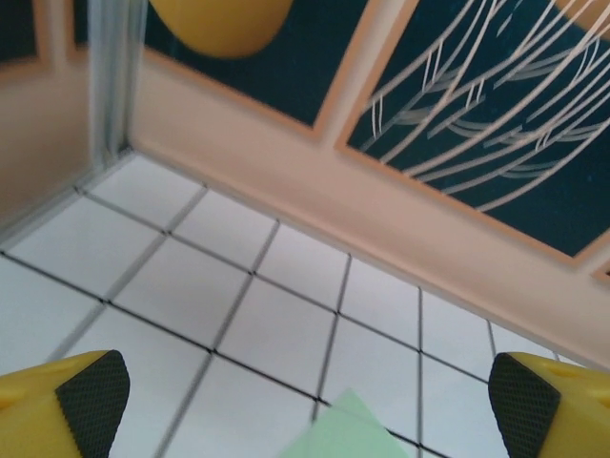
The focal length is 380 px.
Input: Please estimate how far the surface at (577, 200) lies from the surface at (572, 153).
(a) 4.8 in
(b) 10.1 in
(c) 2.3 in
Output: (c) 2.3 in
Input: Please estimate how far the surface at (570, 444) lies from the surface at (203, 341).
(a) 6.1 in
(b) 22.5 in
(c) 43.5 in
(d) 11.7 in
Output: (d) 11.7 in
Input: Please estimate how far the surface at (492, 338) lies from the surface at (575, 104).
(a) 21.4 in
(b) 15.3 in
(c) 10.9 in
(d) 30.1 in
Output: (c) 10.9 in
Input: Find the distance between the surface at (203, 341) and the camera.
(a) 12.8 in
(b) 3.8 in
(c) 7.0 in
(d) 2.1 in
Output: (a) 12.8 in
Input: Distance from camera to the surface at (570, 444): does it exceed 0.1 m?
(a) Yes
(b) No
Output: (b) No
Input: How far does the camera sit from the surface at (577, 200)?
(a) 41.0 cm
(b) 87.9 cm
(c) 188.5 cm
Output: (a) 41.0 cm
